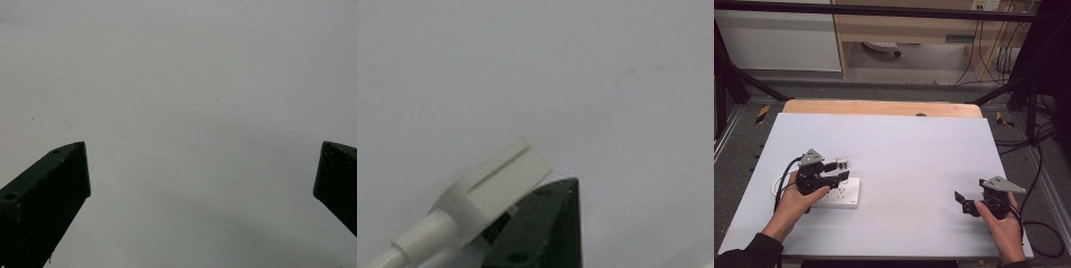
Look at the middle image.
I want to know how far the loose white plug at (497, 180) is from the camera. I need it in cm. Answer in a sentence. The distance from the camera to the loose white plug at (497, 180) is 15.3 cm.
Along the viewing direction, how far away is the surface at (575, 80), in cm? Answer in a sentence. The range from the camera to the surface at (575, 80) is 23.9 cm.
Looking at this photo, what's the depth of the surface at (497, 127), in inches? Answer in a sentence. In camera coordinates, the surface at (497, 127) has a depth of 8.5 in.
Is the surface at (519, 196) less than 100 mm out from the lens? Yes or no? no
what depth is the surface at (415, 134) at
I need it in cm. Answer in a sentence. The distance between the lens and the surface at (415, 134) is 21.2 cm.
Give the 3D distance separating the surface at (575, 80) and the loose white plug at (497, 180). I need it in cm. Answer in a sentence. A straight line from the surface at (575, 80) to the loose white plug at (497, 180) would be 10.0 cm long.
